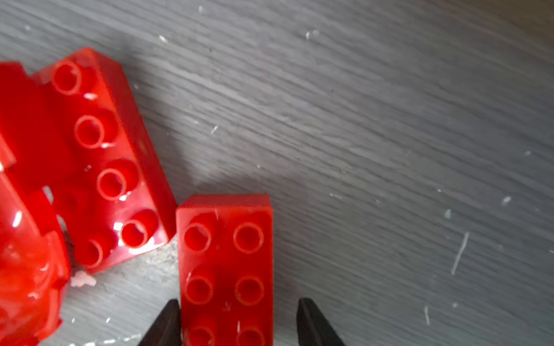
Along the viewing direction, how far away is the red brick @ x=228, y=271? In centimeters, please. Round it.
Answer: About 8 cm
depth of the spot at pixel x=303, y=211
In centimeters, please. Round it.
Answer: About 10 cm
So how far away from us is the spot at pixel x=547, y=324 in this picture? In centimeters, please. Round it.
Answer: About 11 cm
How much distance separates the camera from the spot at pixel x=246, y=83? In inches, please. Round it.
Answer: About 4 in
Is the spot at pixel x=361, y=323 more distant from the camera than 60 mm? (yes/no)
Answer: Yes
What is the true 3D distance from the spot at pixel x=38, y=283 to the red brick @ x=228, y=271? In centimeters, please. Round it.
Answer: About 6 cm
